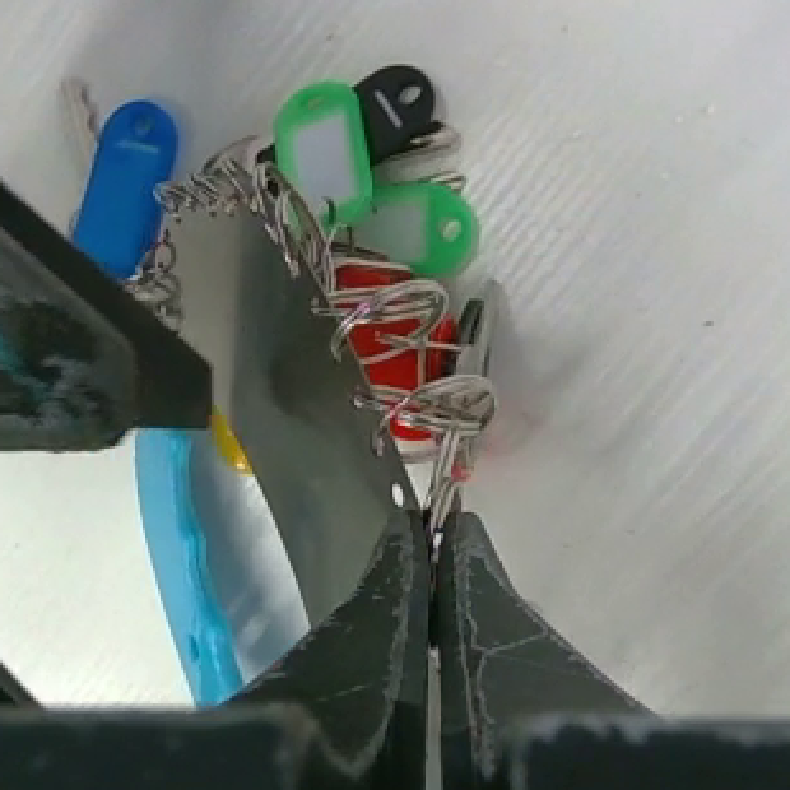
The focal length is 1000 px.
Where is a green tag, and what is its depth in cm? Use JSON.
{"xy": [324, 159], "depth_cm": 23.4}
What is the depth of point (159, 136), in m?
0.251
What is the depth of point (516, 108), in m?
0.231
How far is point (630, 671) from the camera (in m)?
0.230
